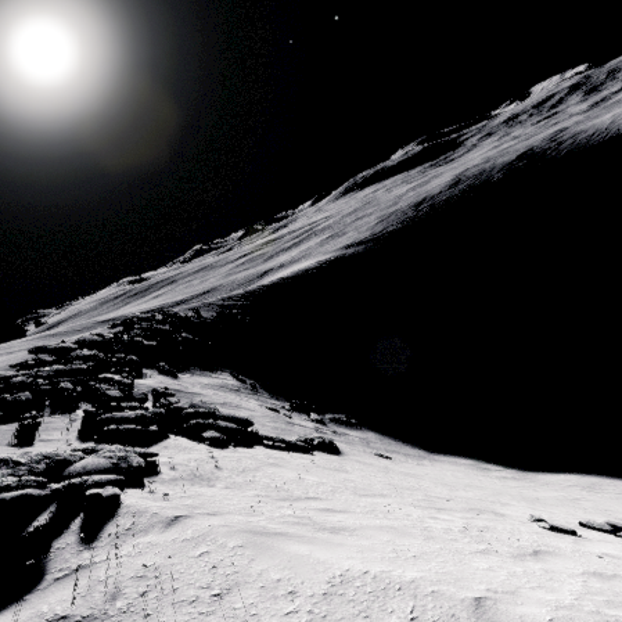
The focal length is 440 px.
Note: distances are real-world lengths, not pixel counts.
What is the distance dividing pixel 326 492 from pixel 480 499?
5.90m

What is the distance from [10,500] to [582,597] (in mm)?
7345

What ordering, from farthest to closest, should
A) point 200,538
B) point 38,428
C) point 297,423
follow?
1. point 297,423
2. point 38,428
3. point 200,538

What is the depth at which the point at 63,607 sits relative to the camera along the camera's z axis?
4.85 metres

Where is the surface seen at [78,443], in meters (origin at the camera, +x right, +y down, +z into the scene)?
(-6.32, 3.65, 12.26)

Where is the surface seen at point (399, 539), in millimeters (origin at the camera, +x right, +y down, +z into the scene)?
(1335, 3475, 6844)

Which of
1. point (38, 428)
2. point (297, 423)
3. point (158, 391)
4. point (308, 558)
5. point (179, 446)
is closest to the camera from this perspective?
point (308, 558)

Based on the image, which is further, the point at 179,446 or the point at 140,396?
the point at 140,396

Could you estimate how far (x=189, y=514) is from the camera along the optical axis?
22.2ft

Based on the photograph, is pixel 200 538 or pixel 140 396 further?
pixel 140 396

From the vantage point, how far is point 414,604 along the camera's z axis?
4419 millimetres

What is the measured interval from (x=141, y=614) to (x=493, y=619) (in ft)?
11.2

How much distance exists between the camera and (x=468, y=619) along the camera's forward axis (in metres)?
4.16

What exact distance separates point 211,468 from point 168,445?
2532 mm

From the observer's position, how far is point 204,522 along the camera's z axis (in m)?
6.38

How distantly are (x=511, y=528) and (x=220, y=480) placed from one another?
601cm

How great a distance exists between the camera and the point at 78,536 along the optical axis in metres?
6.40

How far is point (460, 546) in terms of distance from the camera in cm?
688

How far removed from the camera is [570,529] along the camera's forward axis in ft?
30.4

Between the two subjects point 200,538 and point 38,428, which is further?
point 38,428

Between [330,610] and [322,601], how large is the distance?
0.14 meters

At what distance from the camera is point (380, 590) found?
183 inches

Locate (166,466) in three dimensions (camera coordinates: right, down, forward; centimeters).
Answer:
(-327, 355, 1025)
